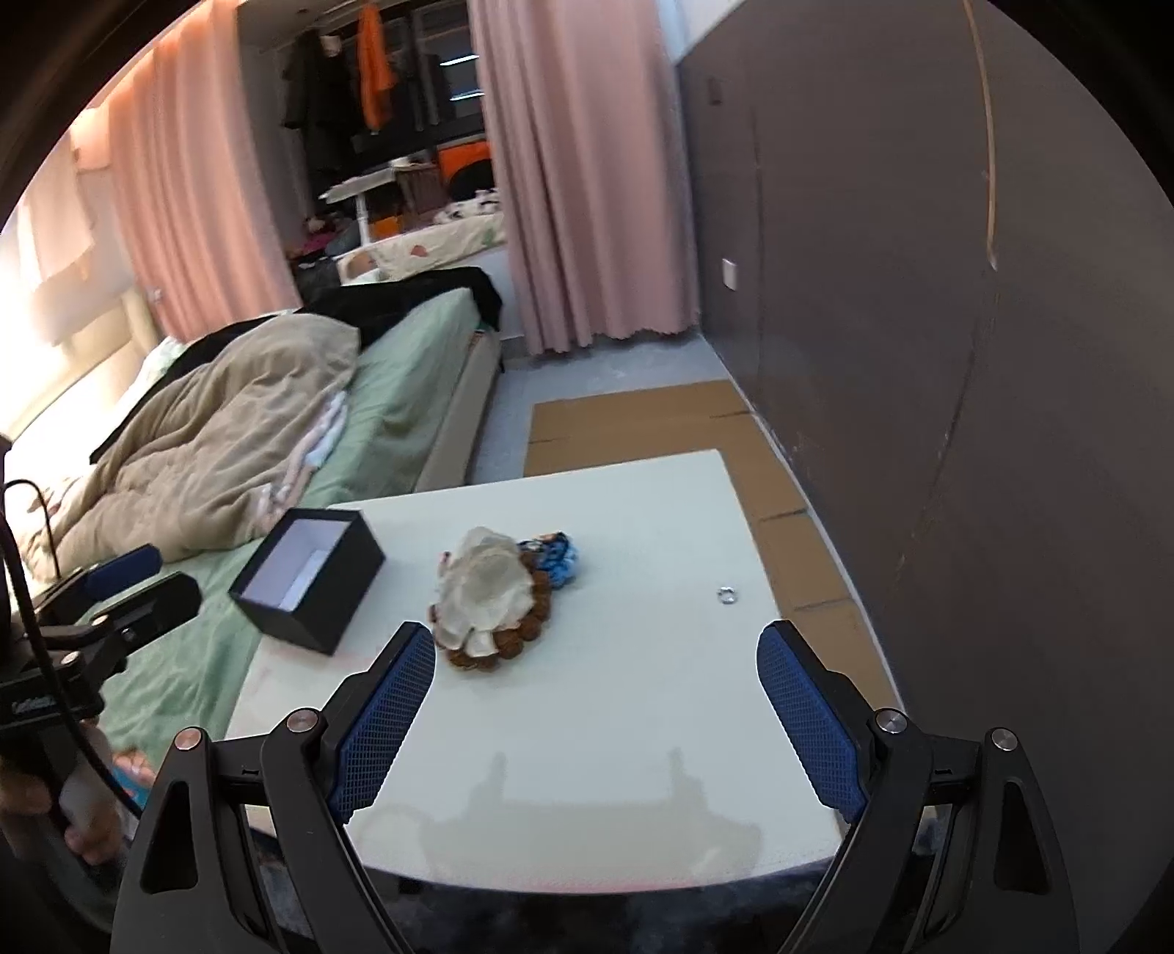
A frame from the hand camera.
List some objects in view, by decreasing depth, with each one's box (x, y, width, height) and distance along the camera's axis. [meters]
orange garment: [439, 140, 52, 43], 1.807 m
bed: [335, 211, 171, 74], 1.505 m
flattened cardboard: [529, 381, 219, 62], 1.406 m
small white table: [320, 162, 116, 85], 1.355 m
black blanket: [90, 267, 412, 197], 1.082 m
flattened cardboard: [525, 412, 281, 109], 1.024 m
bed: [101, 289, 399, 476], 0.833 m
flattened cardboard: [751, 514, 99, 99], 0.832 m
flattened cardboard: [790, 600, 108, 108], 0.713 m
black box: [229, 509, 155, 146], 0.372 m
blue scrunchie: [519, 533, 60, 56], 0.339 m
small white table: [228, 451, 613, 442], 0.237 m

